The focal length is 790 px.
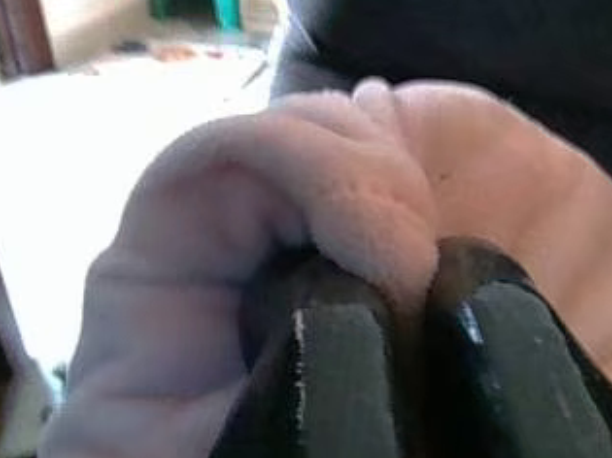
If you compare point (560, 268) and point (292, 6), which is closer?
point (560, 268)

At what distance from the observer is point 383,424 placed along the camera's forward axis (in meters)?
0.060

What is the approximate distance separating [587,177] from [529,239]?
1.9 centimetres

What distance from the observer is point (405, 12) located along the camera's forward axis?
1.438 feet

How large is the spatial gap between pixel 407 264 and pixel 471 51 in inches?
14.53

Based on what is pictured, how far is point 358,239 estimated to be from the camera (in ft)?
0.277

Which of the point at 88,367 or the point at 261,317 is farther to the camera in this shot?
the point at 88,367

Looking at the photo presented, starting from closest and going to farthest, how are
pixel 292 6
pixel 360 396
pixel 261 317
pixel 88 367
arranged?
pixel 360 396, pixel 261 317, pixel 88 367, pixel 292 6

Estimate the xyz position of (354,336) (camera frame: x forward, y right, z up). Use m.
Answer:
(0.069, 0.004, -0.010)

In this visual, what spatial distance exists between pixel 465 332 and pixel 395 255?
14mm

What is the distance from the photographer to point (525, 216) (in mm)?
116

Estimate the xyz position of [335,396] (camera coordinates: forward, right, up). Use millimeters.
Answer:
(62, 2, -14)

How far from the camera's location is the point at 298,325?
71 mm

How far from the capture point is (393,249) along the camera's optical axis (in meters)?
0.084

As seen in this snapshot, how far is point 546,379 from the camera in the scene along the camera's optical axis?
0.210 ft

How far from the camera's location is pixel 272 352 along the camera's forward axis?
0.070 metres

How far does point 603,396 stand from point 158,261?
2.54 inches

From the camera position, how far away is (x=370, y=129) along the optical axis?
10.7 cm

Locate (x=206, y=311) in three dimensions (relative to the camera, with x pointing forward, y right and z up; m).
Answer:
(0.106, -0.014, -0.011)

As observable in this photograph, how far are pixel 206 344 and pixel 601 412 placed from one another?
2.27 inches

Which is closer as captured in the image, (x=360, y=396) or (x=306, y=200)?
(x=360, y=396)

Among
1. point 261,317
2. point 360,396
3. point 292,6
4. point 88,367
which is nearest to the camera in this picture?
point 360,396
